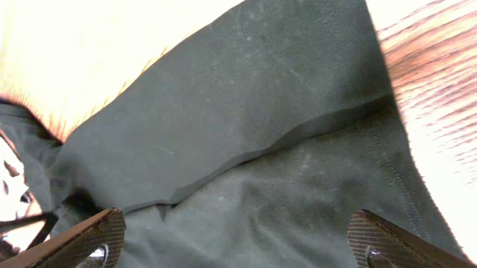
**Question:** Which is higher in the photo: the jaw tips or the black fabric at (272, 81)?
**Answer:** the black fabric at (272, 81)

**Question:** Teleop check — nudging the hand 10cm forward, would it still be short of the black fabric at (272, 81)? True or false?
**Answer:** false

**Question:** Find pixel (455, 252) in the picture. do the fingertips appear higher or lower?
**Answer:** higher

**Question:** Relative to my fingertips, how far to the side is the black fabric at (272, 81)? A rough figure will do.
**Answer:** 1in right

